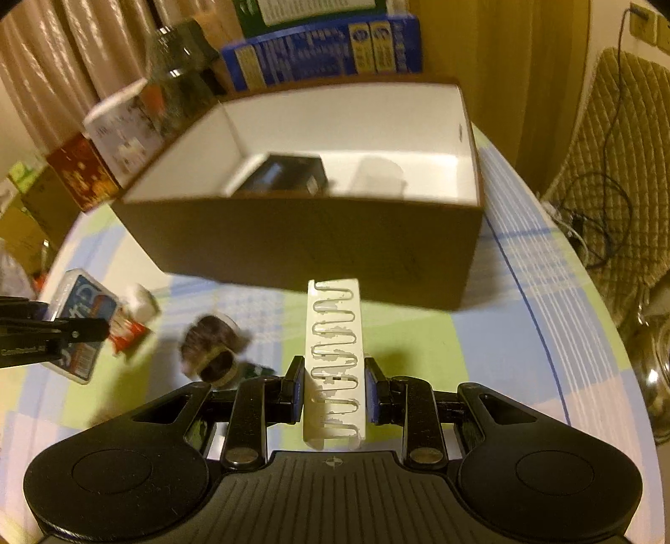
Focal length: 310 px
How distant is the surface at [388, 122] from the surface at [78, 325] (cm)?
39.9 cm
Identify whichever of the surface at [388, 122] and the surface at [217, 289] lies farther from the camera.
the surface at [388, 122]
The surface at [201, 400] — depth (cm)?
7.6 cm
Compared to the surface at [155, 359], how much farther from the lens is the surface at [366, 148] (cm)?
14.2 cm
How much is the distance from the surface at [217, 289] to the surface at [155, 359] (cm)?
10.1 cm
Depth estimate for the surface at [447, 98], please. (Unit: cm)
32.2 cm
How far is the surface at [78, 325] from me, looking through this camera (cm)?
16.9 cm
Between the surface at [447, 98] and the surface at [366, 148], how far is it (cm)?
13.7 cm
